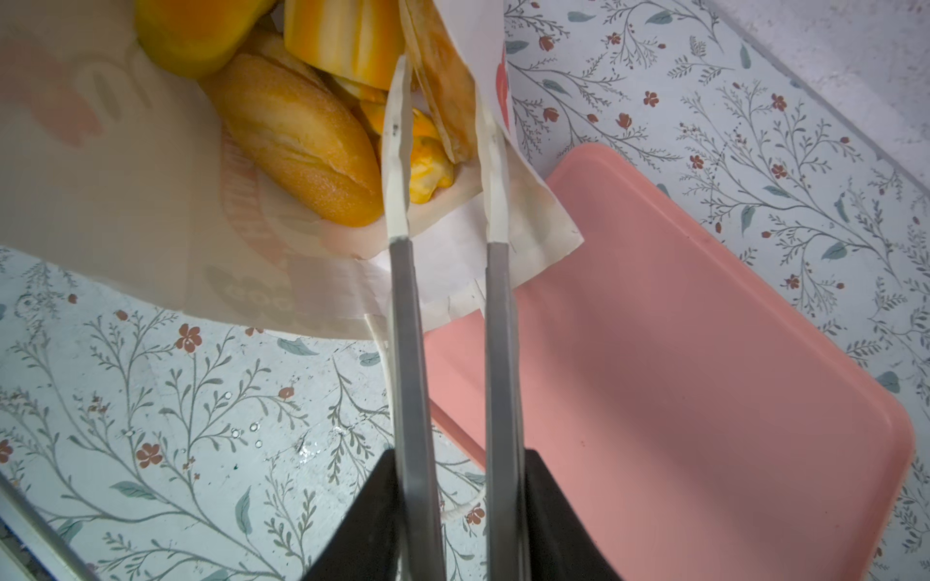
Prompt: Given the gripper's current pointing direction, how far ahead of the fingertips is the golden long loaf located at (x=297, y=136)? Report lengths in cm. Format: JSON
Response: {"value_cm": 12.9}

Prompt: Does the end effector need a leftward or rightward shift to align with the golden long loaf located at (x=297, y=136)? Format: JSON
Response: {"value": "left"}

